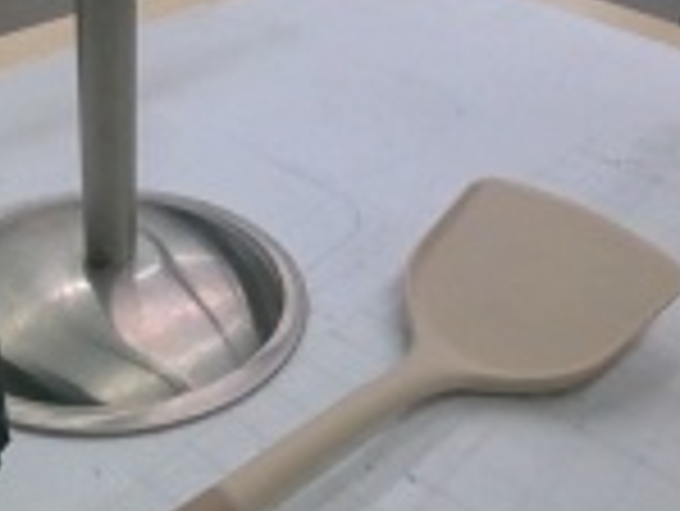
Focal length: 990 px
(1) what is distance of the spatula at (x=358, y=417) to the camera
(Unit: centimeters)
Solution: 32.7 centimeters, roughly.
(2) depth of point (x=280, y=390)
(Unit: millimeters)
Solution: 351 millimeters.
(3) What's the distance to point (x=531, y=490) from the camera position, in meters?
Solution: That's 0.324 meters.
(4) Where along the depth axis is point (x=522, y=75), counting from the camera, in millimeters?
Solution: Looks like 601 millimeters.
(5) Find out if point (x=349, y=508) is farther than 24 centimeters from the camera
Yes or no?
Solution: yes
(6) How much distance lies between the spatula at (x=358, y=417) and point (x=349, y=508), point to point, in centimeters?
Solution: Around 3.0 centimeters, point to point.
